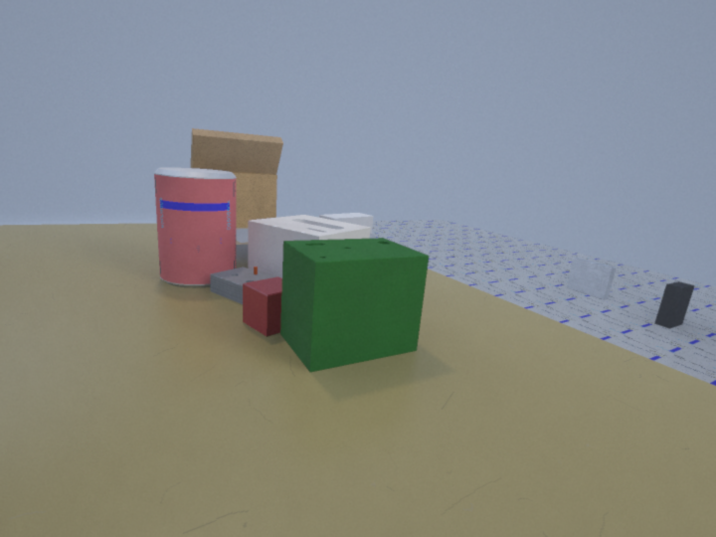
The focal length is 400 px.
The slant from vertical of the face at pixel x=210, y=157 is 33 degrees.
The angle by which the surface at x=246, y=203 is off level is 90 degrees.
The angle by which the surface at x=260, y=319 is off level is 90 degrees.
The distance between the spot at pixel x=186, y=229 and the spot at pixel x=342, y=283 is 195mm.
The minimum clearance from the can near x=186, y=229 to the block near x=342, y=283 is 124mm.
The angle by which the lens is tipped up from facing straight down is 75 degrees.
